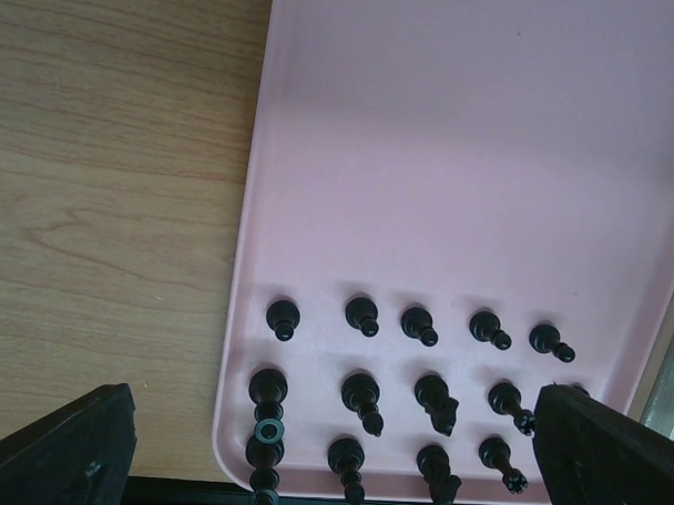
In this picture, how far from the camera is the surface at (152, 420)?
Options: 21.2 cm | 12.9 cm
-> 21.2 cm
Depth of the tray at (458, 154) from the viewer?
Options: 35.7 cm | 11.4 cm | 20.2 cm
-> 20.2 cm
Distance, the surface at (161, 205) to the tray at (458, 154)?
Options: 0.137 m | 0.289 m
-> 0.137 m
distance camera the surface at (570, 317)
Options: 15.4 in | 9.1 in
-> 9.1 in
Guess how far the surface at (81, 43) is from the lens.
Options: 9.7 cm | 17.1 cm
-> 17.1 cm
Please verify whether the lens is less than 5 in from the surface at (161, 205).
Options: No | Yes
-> No
